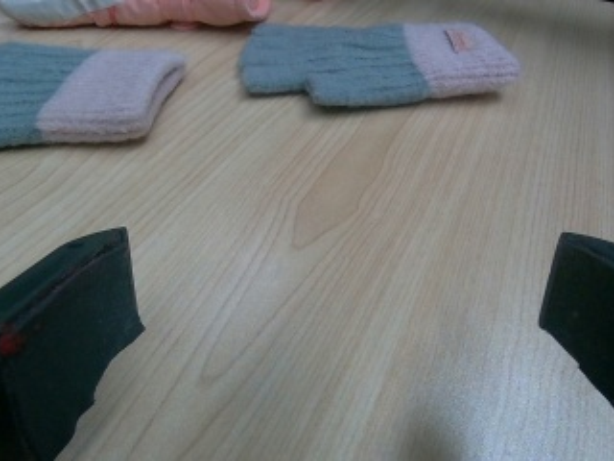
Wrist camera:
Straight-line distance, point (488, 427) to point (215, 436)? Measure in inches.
I get 3 inches.
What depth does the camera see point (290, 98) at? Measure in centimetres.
It's roughly 24 centimetres from the lens.
